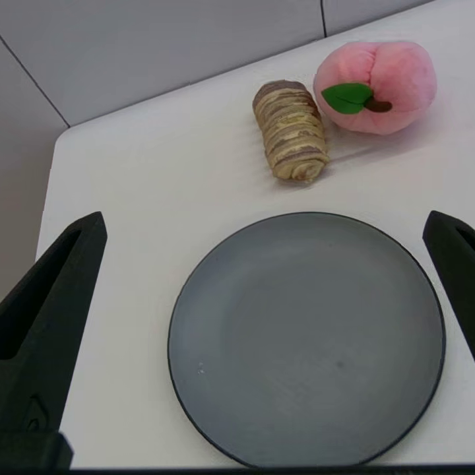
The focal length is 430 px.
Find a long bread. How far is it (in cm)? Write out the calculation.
Location: (289, 130)
Edge pixels: (263, 139), (322, 123)
Apparent size = sqrt((322 - 263)^2 + (139 - 123)^2) = 61 px
Physical size ≈ 6.6 cm
Distance from the camera = focal length * physical size / apparent size = 430 * 6.6 / 61 = 46.5 cm
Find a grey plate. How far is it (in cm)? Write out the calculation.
Location: (306, 336)
Edge pixels: (168, 343), (444, 335)
Apparent size = sqrt((444 - 168)^2 + (343 - 335)^2) = 276 px
Physical size ≈ 22.3 cm
Distance from the camera = focal length * physical size / apparent size = 430 * 22.3 / 276 = 34.7 cm
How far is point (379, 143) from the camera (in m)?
0.457
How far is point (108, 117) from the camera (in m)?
0.635
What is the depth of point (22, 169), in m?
0.704
